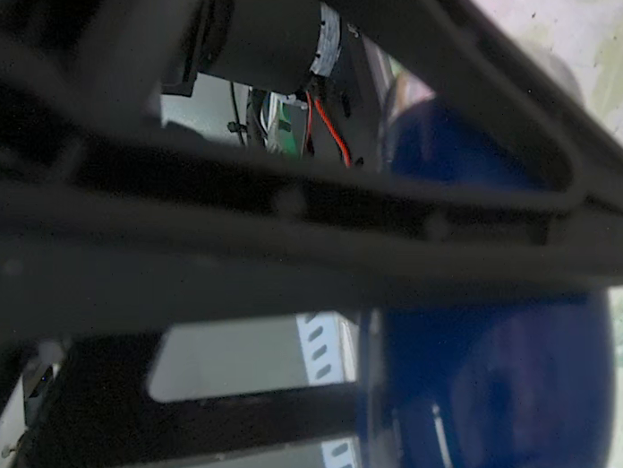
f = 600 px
Operator: Check the photo: how much farther is the spot at (288, 422) than the shaver at (490, 401)? Answer in a sentence.
Robot: The front-to-back separation from the shaver at (490, 401) back to the spot at (288, 422) is 4.1 cm.
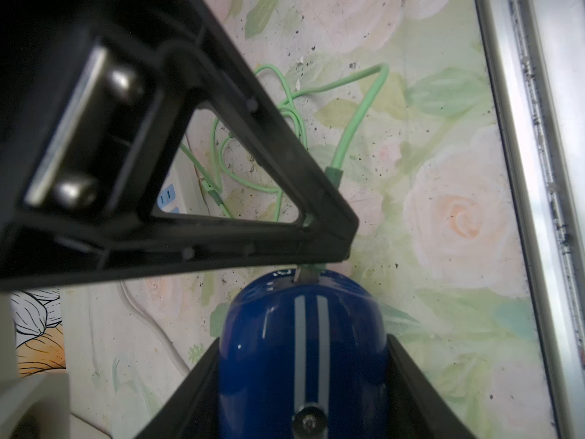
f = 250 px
Operator: Check the photo: how much farther is the spot at (549, 194) than the shaver at (301, 357)? Answer in a sentence.
Robot: The front-to-back separation from the shaver at (301, 357) back to the spot at (549, 194) is 6.0 cm.
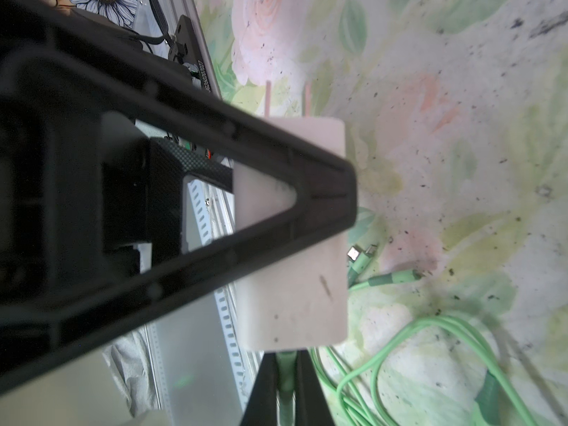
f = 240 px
Operator: Check the photo: how much farther is the spot at (506, 384) than the white cube charger at (295, 302)? Answer in a sentence.
Robot: The front-to-back separation from the white cube charger at (295, 302) back to the spot at (506, 384) is 4.6 cm.
